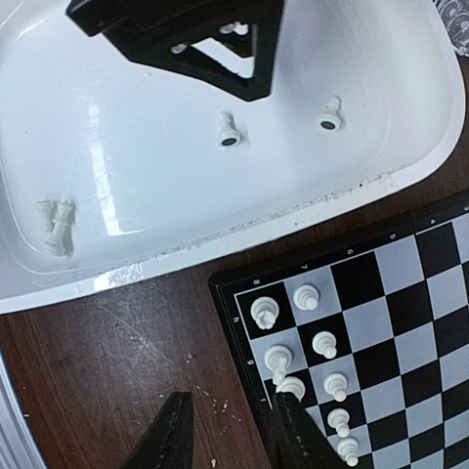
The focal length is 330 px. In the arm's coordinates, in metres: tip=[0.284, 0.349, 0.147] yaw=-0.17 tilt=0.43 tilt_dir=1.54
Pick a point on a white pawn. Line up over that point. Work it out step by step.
White pawn: at (335, 383)
Where the gripper would land: (243, 319)
Offset right in the image ~ 0.061 m
Offset up in the image ~ -0.045 m
Image right, in the arm's axes = (cos(yaw), sin(yaw)) = (cos(-0.17), sin(-0.17)) = (0.986, -0.169)
Image up, in the arm's axes = (-sin(yaw), cos(yaw)) = (0.169, 0.986)
Move = offset right * image right + offset up * image up = 0.061 * (0.986, -0.169) + (-0.045) * (0.169, 0.986) = (0.053, -0.055) m
Target = tip + move = (0.284, 0.349) + (0.053, -0.055) = (0.337, 0.294) m
Length of the move = sqrt(0.053**2 + (-0.055)**2) = 0.076 m
Lined up already (within 0.02 m)? 0.076 >= 0.02, so no
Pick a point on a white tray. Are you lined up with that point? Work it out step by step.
White tray: at (31, 111)
Where the gripper would land: (243, 319)
Offset right in the image ~ -0.174 m
Offset up in the image ~ 0.162 m
Image right, in the arm's axes = (cos(yaw), sin(yaw)) = (cos(-0.17), sin(-0.17)) = (0.986, -0.169)
Image up, in the arm's axes = (-sin(yaw), cos(yaw)) = (0.169, 0.986)
Move = offset right * image right + offset up * image up = -0.174 * (0.986, -0.169) + 0.162 * (0.169, 0.986) = (-0.144, 0.189) m
Target = tip + move = (0.284, 0.349) + (-0.144, 0.189) = (0.140, 0.538) m
Length of the move = sqrt((-0.144)**2 + 0.189**2) = 0.238 m
Lined up (within 0.02 m)? 0.238 >= 0.02, so no
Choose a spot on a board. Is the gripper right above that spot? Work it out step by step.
Board: at (413, 287)
Where the gripper would land: (243, 319)
Offset right in the image ~ 0.117 m
Offset up in the image ~ 0.016 m
Image right, in the arm's axes = (cos(yaw), sin(yaw)) = (cos(-0.17), sin(-0.17)) = (0.986, -0.169)
Image up, in the arm's axes = (-sin(yaw), cos(yaw)) = (0.169, 0.986)
Move = offset right * image right + offset up * image up = 0.117 * (0.986, -0.169) + 0.016 * (0.169, 0.986) = (0.118, -0.004) m
Target = tip + move = (0.284, 0.349) + (0.118, -0.004) = (0.402, 0.345) m
Length of the move = sqrt(0.118**2 + (-0.004)**2) = 0.118 m
Lined up (within 0.02 m)? 0.118 >= 0.02, so no
